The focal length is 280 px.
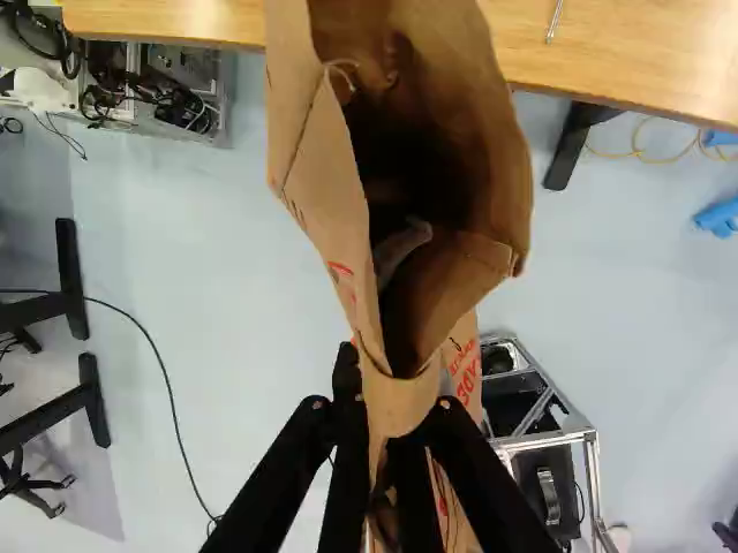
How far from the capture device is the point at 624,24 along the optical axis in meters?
0.272

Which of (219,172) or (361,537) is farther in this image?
(219,172)

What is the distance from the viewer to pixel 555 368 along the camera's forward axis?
111.3 centimetres

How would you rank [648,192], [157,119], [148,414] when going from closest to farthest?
[157,119], [648,192], [148,414]

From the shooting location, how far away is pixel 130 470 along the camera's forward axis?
1.558 meters

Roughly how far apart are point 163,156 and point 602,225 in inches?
66.38

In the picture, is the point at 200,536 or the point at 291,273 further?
the point at 200,536

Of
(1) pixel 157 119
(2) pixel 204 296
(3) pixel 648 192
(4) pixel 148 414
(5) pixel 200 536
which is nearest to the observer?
(1) pixel 157 119

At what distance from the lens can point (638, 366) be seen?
1071 millimetres

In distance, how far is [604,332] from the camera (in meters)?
1.054

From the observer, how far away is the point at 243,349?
1.260 metres

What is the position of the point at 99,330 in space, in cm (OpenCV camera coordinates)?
(-139.2, 21.5, 133.6)

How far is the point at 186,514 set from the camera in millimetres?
1596

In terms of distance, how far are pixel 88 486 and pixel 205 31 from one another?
2.647 meters

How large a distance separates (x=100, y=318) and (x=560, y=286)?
6.816ft

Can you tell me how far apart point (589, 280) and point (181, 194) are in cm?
163.2

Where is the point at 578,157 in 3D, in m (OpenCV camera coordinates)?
(0.652, -0.426, 0.888)

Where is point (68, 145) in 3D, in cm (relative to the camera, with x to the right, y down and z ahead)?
(-133.7, -60.8, 112.3)

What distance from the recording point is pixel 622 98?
0.291 m

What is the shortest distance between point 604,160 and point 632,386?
895 mm

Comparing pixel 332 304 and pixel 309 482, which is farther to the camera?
pixel 332 304

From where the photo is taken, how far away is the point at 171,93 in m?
0.763

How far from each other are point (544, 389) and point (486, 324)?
0.393m
